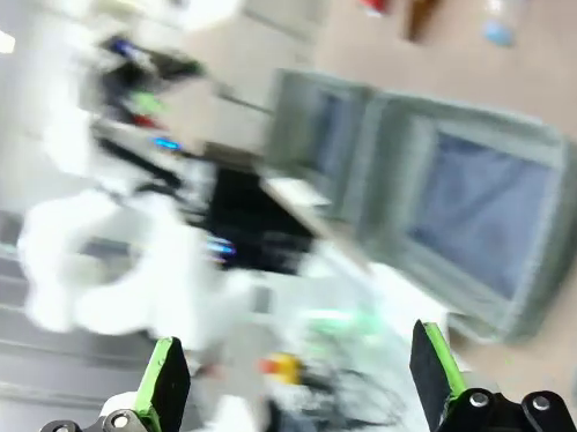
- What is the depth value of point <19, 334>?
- 331.8cm.
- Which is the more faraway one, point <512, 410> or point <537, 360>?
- Point <537, 360>.
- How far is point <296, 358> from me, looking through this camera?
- 94.0cm.
